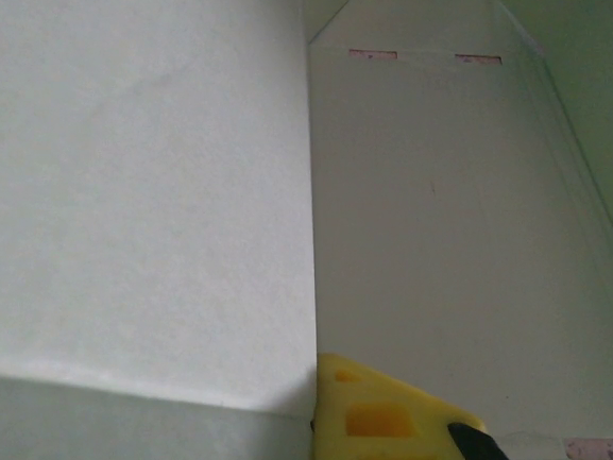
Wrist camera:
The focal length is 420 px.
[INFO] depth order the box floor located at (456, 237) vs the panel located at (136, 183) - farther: The box floor
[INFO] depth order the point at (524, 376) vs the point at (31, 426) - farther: The point at (524, 376)
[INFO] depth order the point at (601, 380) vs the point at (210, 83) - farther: The point at (601, 380)
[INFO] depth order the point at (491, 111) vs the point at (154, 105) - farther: The point at (491, 111)
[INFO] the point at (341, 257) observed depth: 12.7 centimetres
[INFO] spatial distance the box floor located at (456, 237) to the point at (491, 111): 5.9 centimetres
